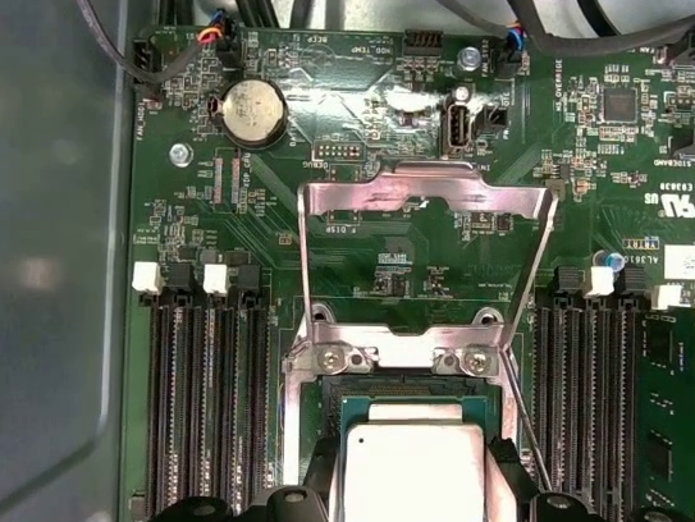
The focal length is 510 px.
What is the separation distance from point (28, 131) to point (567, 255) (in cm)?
15.7

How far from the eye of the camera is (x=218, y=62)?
169 millimetres

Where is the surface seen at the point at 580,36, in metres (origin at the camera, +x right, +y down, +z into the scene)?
(0.085, -0.082, 0.181)

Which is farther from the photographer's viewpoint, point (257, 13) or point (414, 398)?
point (257, 13)

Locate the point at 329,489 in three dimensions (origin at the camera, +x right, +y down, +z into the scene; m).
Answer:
(-0.004, 0.055, 0.121)

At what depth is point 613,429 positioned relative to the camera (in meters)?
0.159

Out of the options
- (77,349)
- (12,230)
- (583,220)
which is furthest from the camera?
(583,220)

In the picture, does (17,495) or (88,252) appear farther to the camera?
(88,252)

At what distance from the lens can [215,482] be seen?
0.162 m

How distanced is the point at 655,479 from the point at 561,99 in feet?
0.406

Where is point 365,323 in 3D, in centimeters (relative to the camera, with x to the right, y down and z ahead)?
(0.6, 2.0, 16.5)

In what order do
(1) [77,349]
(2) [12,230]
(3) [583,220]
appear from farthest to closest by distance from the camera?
(3) [583,220] > (1) [77,349] > (2) [12,230]

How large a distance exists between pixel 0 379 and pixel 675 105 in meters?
0.211

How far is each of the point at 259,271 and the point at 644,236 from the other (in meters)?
0.127

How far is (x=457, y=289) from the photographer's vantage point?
16.6 centimetres

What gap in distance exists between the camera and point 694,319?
0.134 m

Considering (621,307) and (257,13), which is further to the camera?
(257,13)

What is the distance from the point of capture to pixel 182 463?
0.162m

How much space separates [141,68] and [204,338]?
8.8 cm

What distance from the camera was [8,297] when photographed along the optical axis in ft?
0.373

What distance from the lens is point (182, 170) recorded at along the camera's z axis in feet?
0.551

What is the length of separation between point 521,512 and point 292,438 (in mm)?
78

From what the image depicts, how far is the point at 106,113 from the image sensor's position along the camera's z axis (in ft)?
0.513
